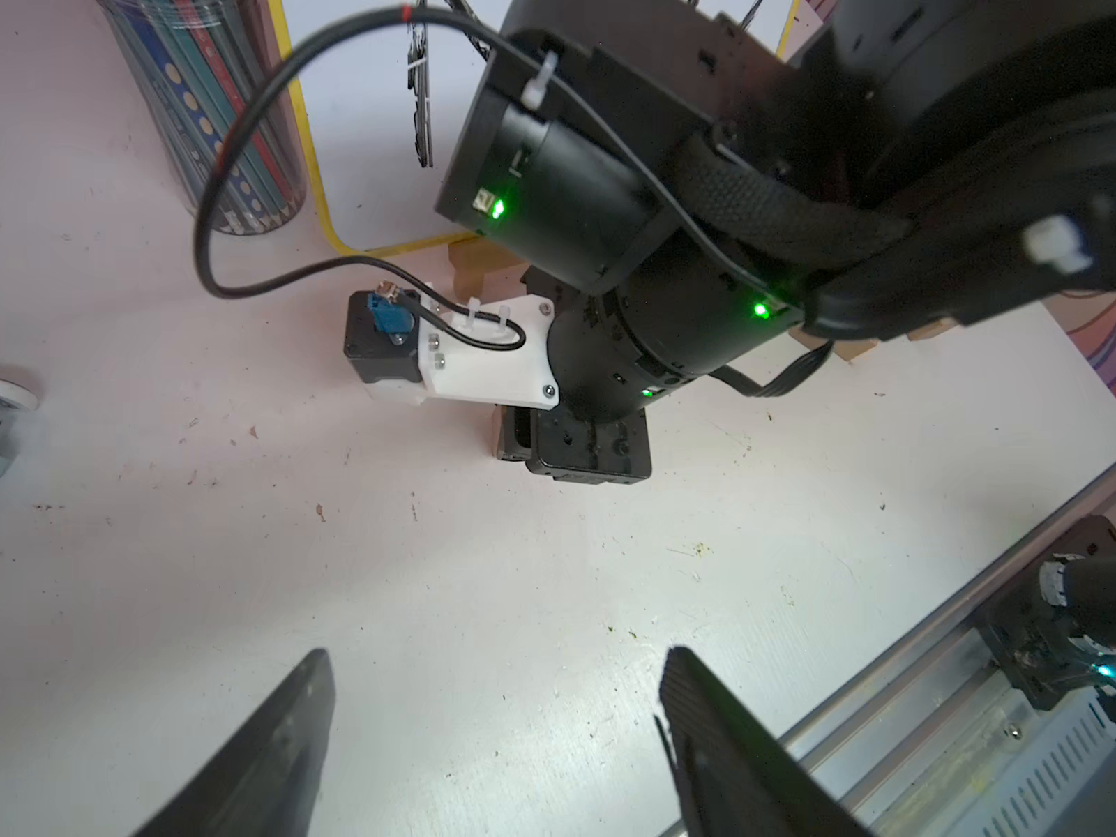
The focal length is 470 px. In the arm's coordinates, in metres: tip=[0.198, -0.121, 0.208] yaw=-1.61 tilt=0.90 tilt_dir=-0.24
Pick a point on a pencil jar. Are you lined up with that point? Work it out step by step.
Pencil jar: pixel (196, 47)
Going straight down, the gripper lands at: (416, 644)
Gap right in the picture: about -0.131 m
Gap up in the picture: about 0.249 m
Picture right, in the arm's axes = (cos(yaw), sin(yaw)) = (cos(-1.61), sin(-1.61)) = (-0.039, -0.999)
Picture up, in the arm's axes = (-sin(yaw), cos(yaw)) = (0.999, -0.039)
Move = gap right * picture right + gap up * picture up = -0.131 * (-0.039, -0.999) + 0.249 * (0.999, -0.039) = (0.254, 0.121) m
Goal = tip + move = (0.198, -0.121) + (0.254, 0.121) = (0.452, 0.000) m
Distance to move = sqrt(0.254^2 + 0.121^2) = 0.281 m
Lined up (within 0.02 m)? 0.281 >= 0.02, so no
